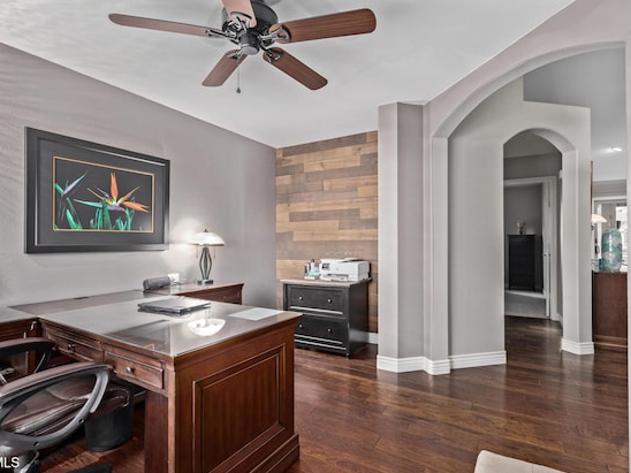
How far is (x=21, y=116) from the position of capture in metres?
2.37

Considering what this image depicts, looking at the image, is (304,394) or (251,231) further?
(251,231)

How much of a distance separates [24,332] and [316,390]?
2.08 m

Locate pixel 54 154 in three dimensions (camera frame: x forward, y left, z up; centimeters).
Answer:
(254, 194, 61)

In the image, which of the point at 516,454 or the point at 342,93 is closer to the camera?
the point at 516,454

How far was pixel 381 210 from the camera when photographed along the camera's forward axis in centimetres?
352

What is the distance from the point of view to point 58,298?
257 centimetres

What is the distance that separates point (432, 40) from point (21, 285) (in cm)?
329

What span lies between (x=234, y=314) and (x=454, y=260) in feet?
7.92

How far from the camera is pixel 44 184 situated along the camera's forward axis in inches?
97.9

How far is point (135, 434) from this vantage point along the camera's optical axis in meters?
2.25

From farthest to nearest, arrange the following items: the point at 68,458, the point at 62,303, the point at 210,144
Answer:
the point at 210,144
the point at 62,303
the point at 68,458

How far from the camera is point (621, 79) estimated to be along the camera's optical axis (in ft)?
11.7

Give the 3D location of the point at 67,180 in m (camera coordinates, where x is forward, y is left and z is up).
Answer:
(2.61, 1.90, 0.43)

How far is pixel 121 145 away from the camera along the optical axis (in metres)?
3.00

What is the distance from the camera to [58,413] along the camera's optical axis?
143cm

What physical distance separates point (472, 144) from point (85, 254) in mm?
3688

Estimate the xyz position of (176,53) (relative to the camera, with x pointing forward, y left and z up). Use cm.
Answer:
(246, 99, 130)

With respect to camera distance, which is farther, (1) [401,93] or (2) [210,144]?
(2) [210,144]

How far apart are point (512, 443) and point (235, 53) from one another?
2.87 metres

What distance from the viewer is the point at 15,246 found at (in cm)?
235

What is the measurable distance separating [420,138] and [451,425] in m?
2.50

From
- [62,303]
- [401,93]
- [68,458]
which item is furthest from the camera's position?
[401,93]
